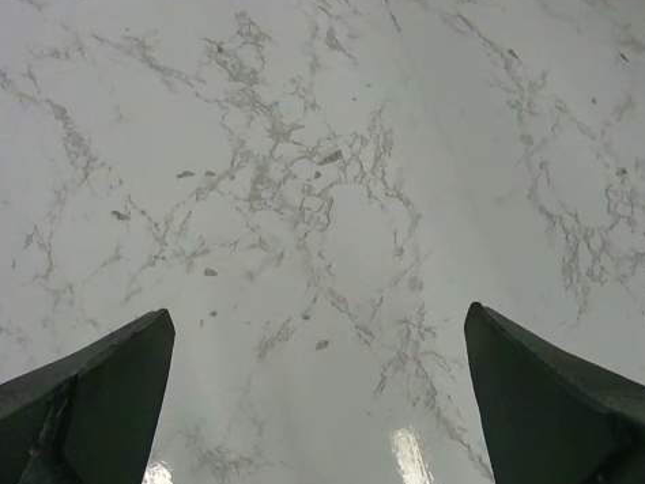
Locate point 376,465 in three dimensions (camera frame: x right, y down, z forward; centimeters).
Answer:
(3.8, 16.0, 37.6)

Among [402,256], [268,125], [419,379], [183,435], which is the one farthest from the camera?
[268,125]

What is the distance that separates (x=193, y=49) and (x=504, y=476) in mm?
482

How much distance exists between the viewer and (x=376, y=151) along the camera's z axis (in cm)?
48.3

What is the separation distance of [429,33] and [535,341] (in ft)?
1.639

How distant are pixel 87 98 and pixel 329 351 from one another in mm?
306

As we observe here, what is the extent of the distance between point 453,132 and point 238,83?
0.674 ft

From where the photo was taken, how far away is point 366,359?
406mm

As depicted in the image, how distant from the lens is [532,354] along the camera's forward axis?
0.105 m

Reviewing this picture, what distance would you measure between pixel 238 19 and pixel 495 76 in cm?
26.2

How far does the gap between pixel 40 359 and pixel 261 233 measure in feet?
0.617

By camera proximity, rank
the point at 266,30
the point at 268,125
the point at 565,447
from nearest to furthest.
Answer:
the point at 565,447, the point at 268,125, the point at 266,30

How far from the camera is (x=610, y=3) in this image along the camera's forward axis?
0.605 metres

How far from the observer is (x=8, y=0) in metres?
0.504

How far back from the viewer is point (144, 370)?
0.124 meters

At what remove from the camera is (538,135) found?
51.4cm

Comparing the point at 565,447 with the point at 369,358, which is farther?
the point at 369,358

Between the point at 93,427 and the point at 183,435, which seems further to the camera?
the point at 183,435

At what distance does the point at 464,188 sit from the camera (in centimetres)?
47.9

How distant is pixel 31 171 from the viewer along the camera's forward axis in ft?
1.429

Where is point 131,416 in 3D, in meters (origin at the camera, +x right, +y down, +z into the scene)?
(-0.042, 0.039, 0.116)

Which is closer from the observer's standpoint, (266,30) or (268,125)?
(268,125)

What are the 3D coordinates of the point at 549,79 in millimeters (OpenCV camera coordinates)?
(232, -166, 545)
